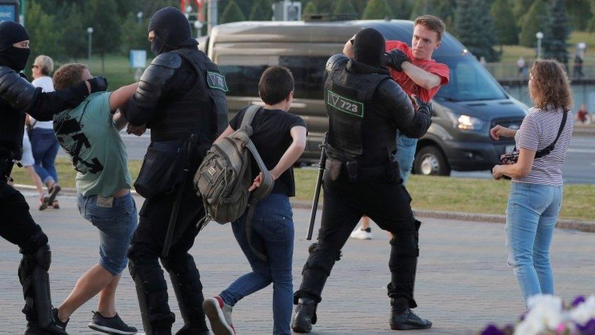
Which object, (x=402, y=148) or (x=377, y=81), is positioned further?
(x=402, y=148)

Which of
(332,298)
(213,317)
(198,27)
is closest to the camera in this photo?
(213,317)

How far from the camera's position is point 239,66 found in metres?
20.8

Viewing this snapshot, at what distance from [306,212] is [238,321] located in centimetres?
683

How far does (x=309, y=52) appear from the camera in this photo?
19.8 meters

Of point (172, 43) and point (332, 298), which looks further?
point (332, 298)

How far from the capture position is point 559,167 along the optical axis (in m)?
6.74

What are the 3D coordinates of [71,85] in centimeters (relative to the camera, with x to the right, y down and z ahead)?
(-123, -45, 650)

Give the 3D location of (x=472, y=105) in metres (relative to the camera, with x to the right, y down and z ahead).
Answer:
(2.79, -0.99, 19.03)

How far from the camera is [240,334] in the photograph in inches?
272

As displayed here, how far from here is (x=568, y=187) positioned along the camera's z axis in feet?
53.0

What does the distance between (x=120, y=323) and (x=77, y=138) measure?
1.18m

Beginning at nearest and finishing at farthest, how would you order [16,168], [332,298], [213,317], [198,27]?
[213,317], [332,298], [16,168], [198,27]

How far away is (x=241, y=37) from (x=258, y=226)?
14.8 meters

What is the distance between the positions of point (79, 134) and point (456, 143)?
42.6 feet

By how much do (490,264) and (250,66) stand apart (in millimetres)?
11114

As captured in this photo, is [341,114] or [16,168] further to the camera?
[16,168]

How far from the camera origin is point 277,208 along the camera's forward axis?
6332 millimetres

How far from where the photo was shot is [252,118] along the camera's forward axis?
6.37 meters

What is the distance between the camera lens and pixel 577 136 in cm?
3506

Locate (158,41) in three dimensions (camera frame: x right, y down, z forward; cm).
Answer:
(-74, -66, 630)

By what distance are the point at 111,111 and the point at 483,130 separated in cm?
1297

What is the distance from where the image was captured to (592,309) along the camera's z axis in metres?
3.18
